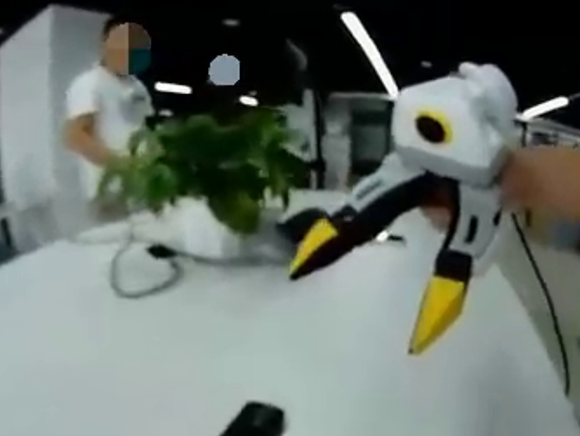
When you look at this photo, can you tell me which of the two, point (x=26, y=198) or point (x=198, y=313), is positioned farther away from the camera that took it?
point (x=26, y=198)

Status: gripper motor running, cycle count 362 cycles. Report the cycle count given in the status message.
The cycle count is 362 cycles.

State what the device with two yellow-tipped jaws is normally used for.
Grasping and picking up objects

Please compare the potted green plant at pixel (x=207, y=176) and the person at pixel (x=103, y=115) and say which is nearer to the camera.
the potted green plant

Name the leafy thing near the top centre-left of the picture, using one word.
Plant

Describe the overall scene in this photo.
A white table stands in an indoor space with a dark ceiling and bright strip lights. A leafy green plant and a grey cable are toward the back of it, a white and black gripper with yellow tips is held over the right side, and a dark object sits at the bottom edge. Someone in a white shirt stands in the background on the left.

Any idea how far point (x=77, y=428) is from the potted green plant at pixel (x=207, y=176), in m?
approx. 0.44 m

